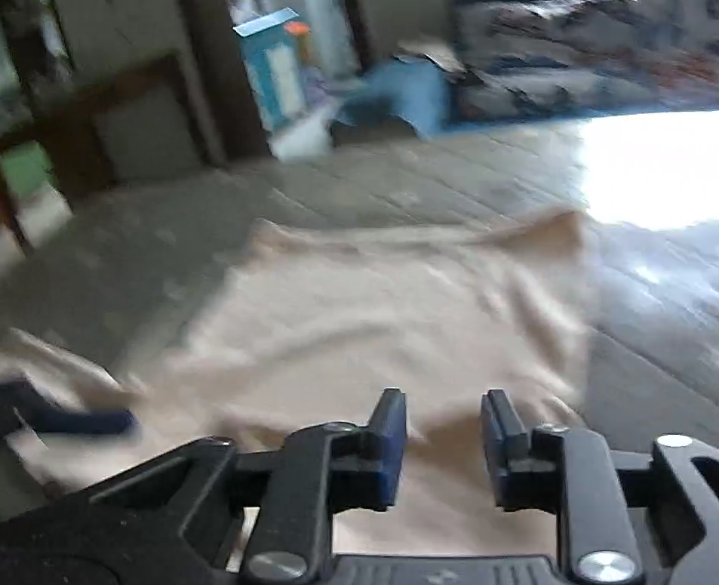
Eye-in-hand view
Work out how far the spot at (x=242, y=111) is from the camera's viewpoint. The spot at (x=242, y=111) has a depth from the camera of 263.3cm.
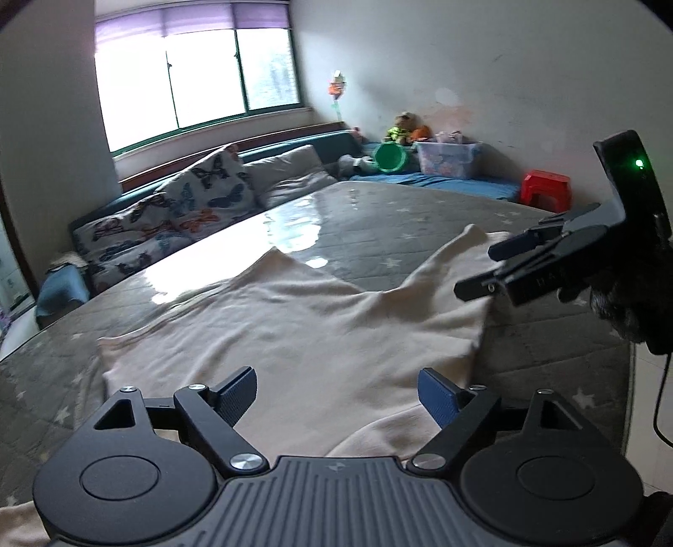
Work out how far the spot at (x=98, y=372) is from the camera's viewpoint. The spot at (x=98, y=372) has a depth from the camera of 27.8cm.
